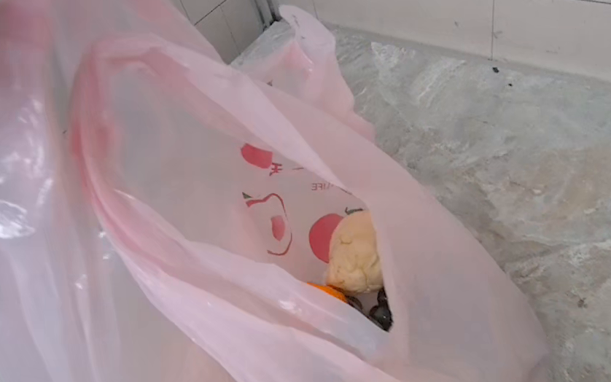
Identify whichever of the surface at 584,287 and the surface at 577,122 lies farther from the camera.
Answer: The surface at 577,122 is deeper.
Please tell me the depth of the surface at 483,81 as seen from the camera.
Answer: Depth: 24.5in.
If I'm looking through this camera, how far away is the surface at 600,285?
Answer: The camera is 15.6in from the surface at 600,285.
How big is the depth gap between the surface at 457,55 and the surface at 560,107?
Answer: My estimate is 5.0in.
